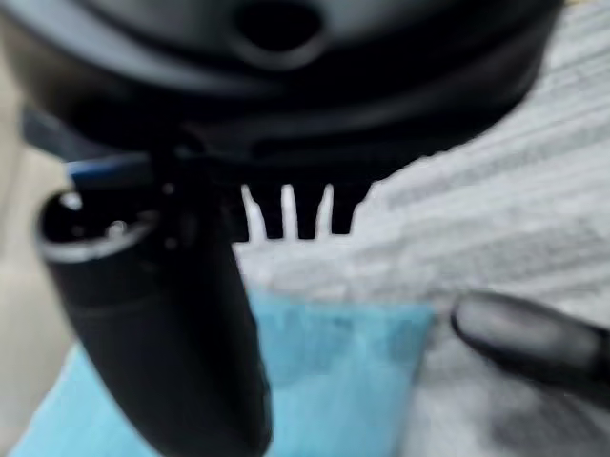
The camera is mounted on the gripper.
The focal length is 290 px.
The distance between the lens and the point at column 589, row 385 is 223mm.
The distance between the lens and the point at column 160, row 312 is 64mm.
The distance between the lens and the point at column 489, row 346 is 240mm.
